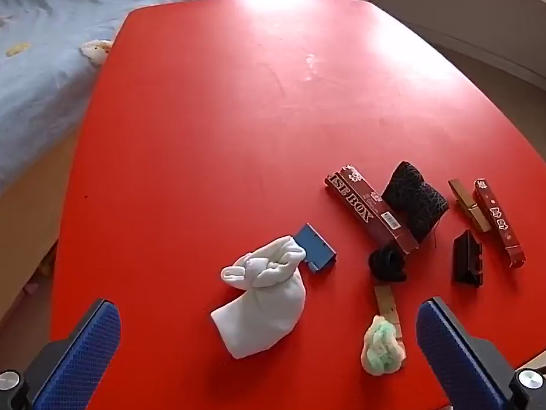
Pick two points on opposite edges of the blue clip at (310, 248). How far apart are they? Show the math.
Actual span: about 3.5 cm
Endpoints: (295, 233), (330, 268)
Apparent span = sqrt((330 - 295)^2 + (268 - 233)^2) = 49 px
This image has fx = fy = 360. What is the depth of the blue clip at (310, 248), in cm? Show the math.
Depth = focal length * actual span / apparent span = 360 * 3.5 / 49 = 25.7 cm
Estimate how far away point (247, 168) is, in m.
0.310
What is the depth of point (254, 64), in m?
0.439
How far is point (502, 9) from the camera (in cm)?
144.0
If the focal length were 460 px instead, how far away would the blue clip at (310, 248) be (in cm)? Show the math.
Depth = focal length * actual span / apparent span = 460 * 3.5 / 49 = 32.9 cm
